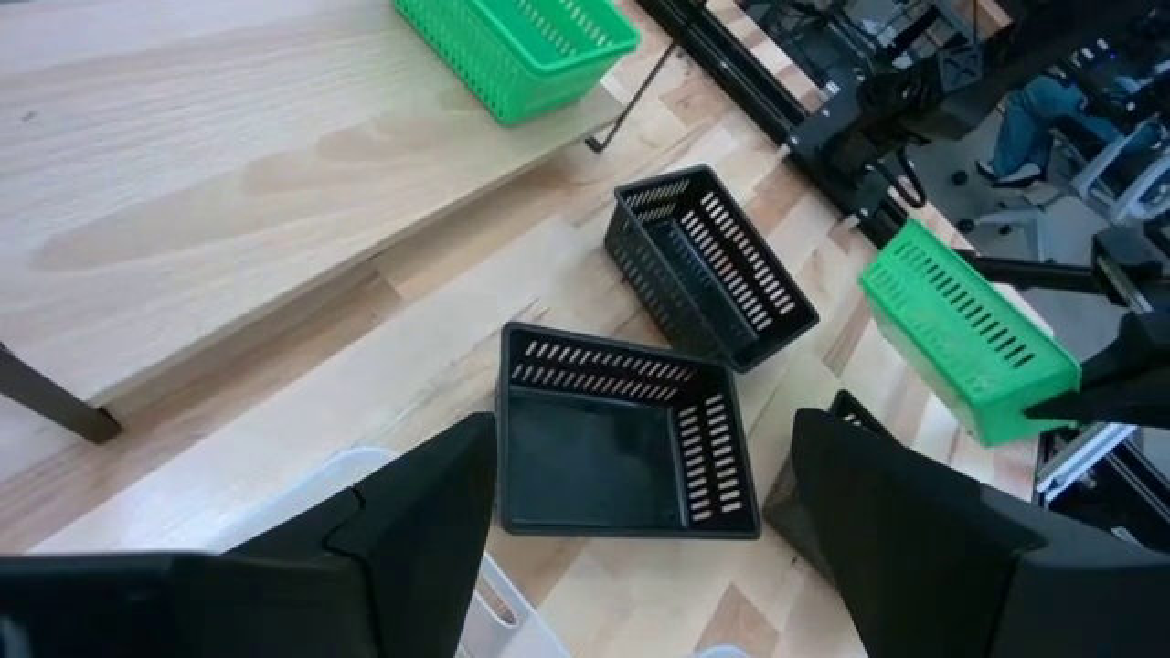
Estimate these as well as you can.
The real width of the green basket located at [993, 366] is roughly 78 millimetres.
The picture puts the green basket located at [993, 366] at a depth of 373 millimetres.
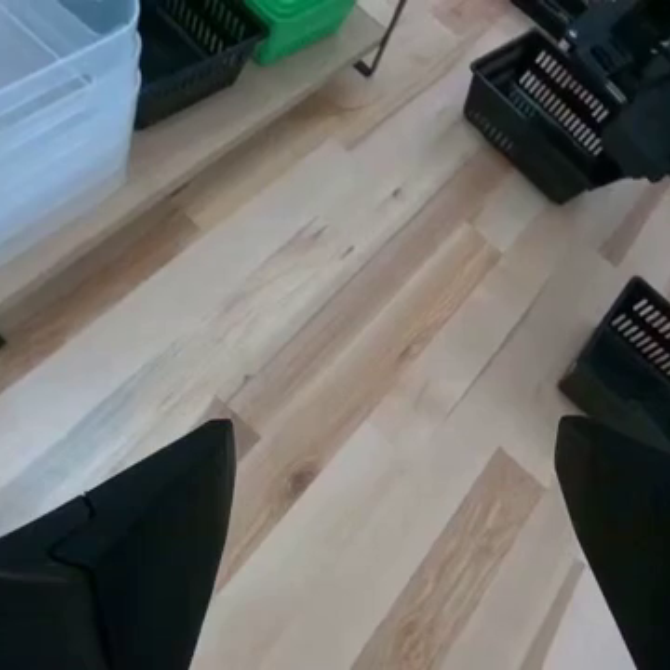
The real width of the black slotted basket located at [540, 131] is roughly 159 millimetres.
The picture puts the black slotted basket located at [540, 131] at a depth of 515 millimetres.
